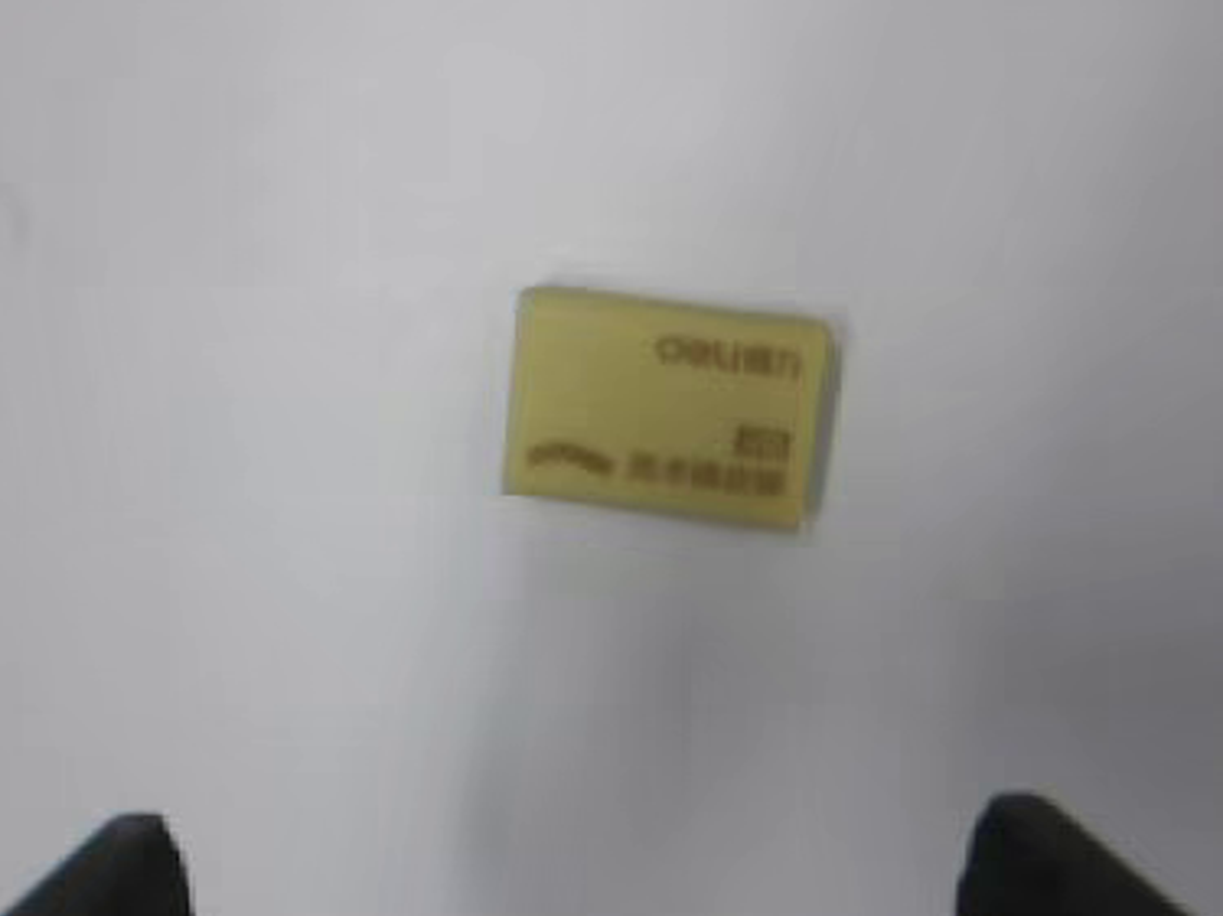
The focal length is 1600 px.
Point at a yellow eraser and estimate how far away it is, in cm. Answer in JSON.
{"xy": [657, 405], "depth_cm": 16.0}
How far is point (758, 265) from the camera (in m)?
0.166
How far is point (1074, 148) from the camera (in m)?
0.160
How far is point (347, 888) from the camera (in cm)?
18.9
